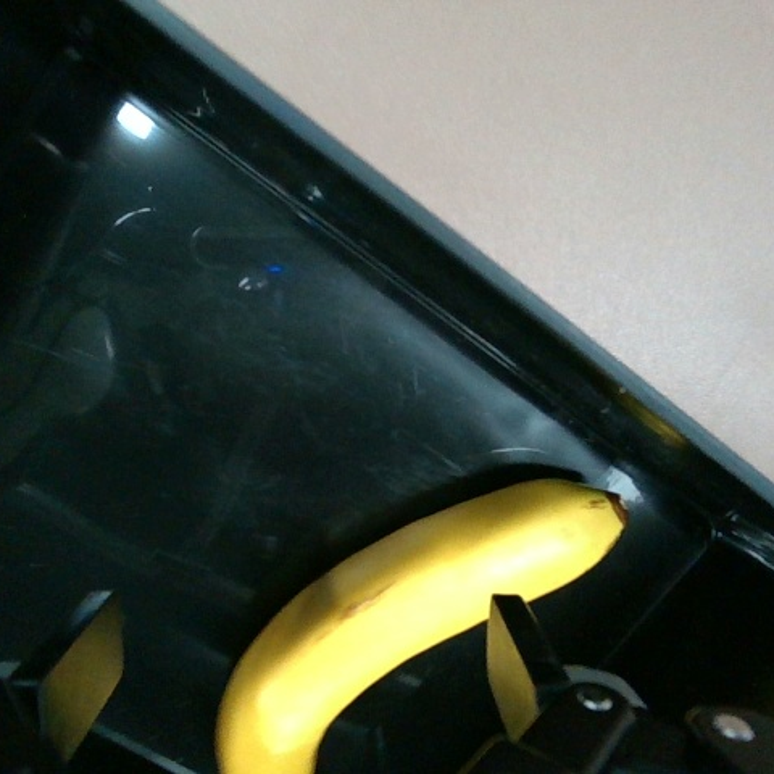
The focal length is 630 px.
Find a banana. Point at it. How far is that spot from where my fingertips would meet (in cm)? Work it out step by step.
Where the fingertips would meet: pixel (304, 630), depth: about 16.4 cm
Banana: pixel (420, 587), depth: about 20.7 cm
Ahead = object depth - fingertip depth = 20.7 - 16.4 = 4.3 cm
Right of the fingertips: about 3.6 cm
Down from the fingertips: about 0.2 cm
Straight-line distance = sqrt(ahead^2 + right^2 + down^2) = sqrt(4.3^2 + 3.6^2 + 0.2^2) = 5.6 cm
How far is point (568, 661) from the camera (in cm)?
25.9
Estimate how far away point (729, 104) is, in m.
0.21
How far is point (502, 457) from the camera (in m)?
0.24
